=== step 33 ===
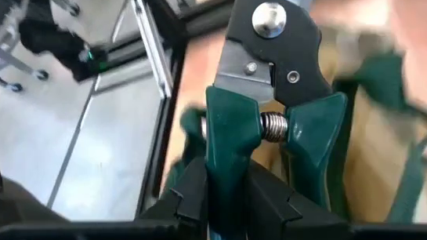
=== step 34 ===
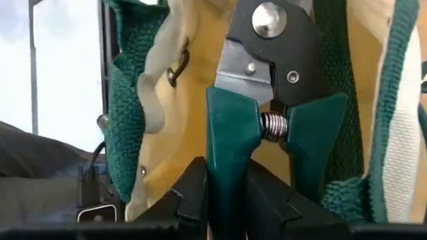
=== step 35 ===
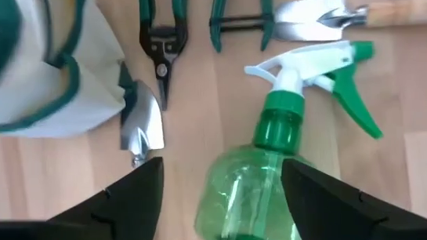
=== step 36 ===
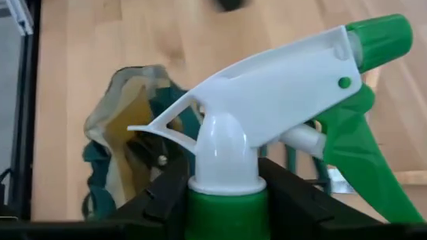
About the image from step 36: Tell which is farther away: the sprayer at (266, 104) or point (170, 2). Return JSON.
{"value": "point (170, 2)"}
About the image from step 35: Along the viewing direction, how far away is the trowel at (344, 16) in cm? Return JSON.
{"value_cm": 20.2}
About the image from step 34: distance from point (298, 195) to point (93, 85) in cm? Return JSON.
{"value_cm": 168.9}
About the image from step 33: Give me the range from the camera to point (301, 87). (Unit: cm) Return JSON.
{"value_cm": 10.0}
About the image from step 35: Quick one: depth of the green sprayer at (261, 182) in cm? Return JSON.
{"value_cm": 16.0}
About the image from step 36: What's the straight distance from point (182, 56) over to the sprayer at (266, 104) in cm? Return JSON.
{"value_cm": 33.9}
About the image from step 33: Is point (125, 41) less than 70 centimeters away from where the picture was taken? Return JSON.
{"value": true}
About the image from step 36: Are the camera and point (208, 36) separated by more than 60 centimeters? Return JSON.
{"value": false}
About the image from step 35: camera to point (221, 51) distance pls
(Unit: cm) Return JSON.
{"value_cm": 22.8}
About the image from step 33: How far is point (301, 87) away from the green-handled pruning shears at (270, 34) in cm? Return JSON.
{"value_cm": 2.4}
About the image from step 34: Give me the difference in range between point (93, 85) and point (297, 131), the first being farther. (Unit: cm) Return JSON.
{"value_cm": 145.5}
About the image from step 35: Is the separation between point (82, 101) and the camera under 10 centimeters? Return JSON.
{"value": false}
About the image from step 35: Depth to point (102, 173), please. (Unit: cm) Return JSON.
{"value_cm": 25.6}
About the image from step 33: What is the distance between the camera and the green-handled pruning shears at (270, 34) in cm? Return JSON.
{"value_cm": 9.8}
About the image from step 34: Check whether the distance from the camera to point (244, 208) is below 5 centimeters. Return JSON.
{"value": false}
